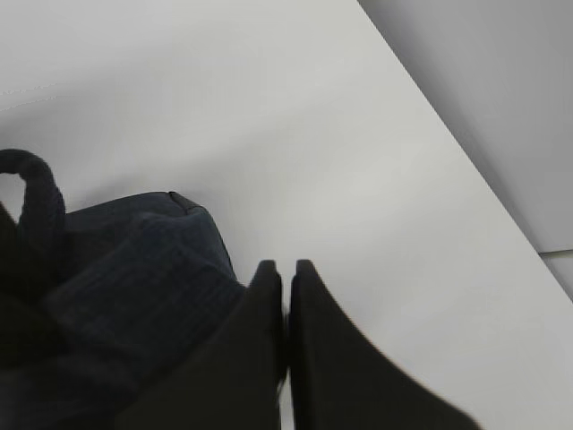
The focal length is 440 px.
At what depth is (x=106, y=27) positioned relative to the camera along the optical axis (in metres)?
0.349

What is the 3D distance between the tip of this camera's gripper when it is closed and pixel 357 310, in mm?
243

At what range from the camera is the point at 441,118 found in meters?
0.427

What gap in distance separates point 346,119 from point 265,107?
0.072 metres

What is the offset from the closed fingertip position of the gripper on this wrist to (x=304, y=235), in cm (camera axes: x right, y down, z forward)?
(1.4, 0.4, 23.1)

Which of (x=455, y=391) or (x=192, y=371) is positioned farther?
(x=455, y=391)

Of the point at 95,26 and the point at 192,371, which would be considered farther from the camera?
the point at 95,26

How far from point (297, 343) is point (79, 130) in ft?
0.962

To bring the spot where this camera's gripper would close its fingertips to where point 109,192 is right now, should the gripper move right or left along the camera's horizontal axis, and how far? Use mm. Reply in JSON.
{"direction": "left", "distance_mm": 129}

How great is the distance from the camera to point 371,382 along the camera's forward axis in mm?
67

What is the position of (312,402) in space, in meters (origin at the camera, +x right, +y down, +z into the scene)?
(0.003, 0.028, 0.062)

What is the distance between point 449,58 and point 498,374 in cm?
26.9

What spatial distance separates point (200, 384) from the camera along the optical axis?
66 mm

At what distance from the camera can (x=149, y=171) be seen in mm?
332

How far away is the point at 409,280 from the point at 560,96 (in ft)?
0.580

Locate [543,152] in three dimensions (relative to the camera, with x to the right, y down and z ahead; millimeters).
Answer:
(204, -37, 353)

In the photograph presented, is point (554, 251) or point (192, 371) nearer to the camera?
point (192, 371)

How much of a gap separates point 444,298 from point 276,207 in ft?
0.529

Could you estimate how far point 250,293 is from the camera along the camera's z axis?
9.7cm

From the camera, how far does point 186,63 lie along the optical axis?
1.179 feet

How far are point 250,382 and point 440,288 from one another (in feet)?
1.104

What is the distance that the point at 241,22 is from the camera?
38.0cm

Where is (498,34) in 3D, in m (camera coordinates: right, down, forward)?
(0.158, -0.124, 0.334)

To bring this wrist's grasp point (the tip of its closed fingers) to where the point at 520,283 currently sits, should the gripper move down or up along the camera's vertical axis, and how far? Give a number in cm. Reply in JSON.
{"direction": "down", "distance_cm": 4.9}

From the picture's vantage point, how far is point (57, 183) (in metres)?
0.314
